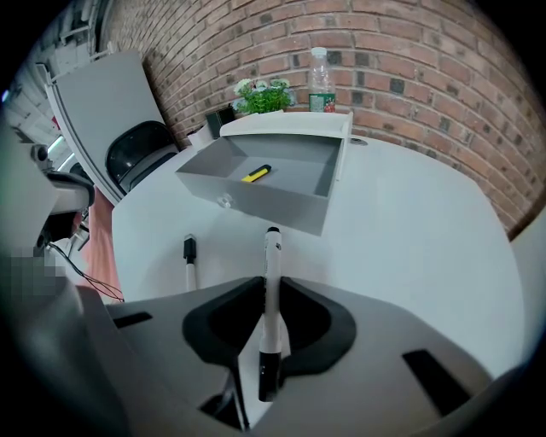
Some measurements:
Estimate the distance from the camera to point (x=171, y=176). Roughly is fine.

329 millimetres

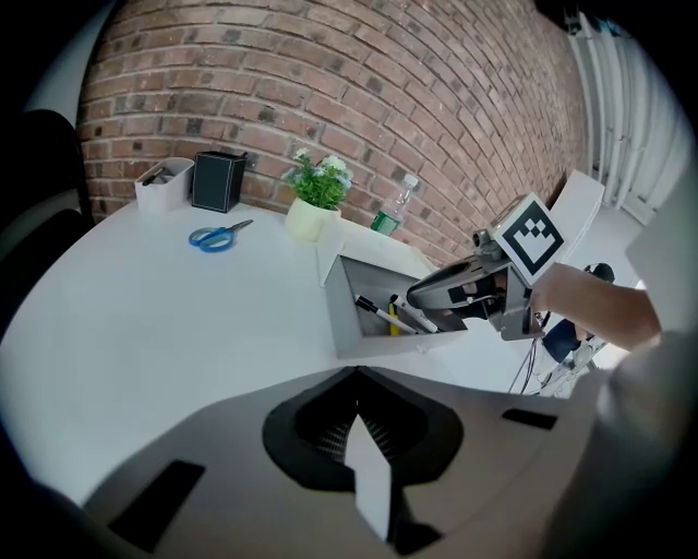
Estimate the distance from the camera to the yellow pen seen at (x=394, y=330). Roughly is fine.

243 millimetres

